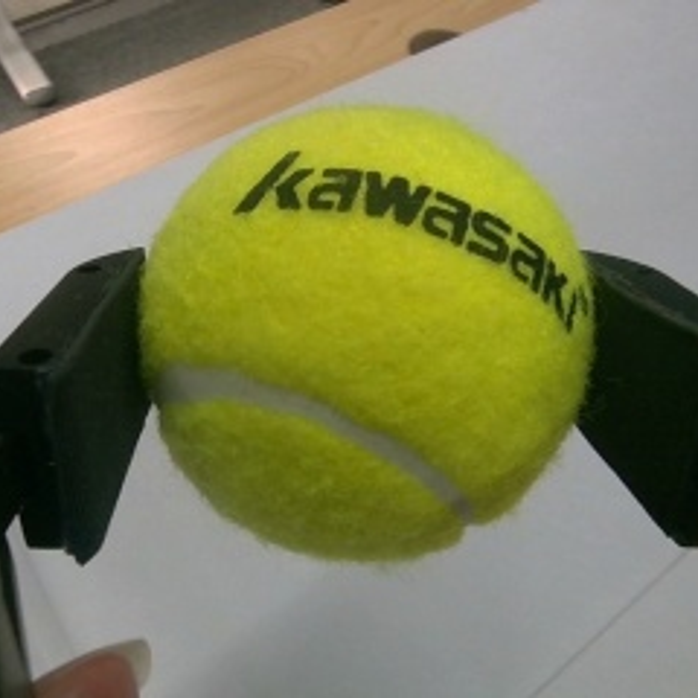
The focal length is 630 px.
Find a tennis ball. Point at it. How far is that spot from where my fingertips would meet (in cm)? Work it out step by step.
Where the fingertips would meet: pixel (344, 321), depth: about 10.8 cm
Tennis ball: pixel (364, 283), depth: about 7.7 cm
Ahead = object depth - fingertip depth = 7.7 - 10.8 = -3.1 cm
Right of the fingertips: about 0.1 cm
Down from the fingertips: about -0.3 cm
Straight-line distance = sqrt(ahead^2 + right^2 + down^2) = sqrt((-3.1)^2 + 0.1^2 + (-0.3)^2) = 3.1 cm
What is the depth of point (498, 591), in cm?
22.8
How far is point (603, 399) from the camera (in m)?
0.10
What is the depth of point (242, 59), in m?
0.43
